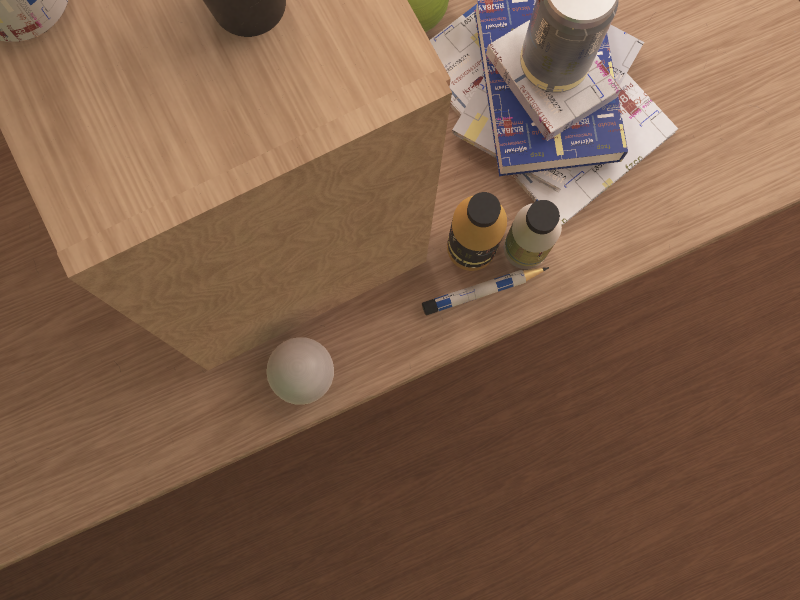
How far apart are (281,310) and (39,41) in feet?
1.243

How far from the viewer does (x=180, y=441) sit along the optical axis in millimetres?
1009

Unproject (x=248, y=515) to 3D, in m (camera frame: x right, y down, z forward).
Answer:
(-0.262, 0.372, 1.722)

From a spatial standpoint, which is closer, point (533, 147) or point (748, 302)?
point (533, 147)

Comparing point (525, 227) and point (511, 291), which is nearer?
point (525, 227)

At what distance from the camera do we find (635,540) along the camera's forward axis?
5.642 feet

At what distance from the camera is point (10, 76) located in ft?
1.977

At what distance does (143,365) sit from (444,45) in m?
0.467

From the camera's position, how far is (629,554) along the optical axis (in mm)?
1715

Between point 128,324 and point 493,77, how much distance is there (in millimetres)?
455

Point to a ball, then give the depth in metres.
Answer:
(300, 371), 0.957 metres

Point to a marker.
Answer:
[479, 290]

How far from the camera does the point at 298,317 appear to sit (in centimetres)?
99.5

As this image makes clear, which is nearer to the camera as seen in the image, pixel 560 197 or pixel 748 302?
pixel 560 197

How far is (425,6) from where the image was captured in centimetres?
103.2

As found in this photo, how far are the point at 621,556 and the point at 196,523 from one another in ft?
2.408

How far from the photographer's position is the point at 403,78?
0.605 metres

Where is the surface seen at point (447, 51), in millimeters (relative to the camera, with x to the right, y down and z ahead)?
(51, -269, 1079)

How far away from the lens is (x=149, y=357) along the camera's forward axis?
1.025m
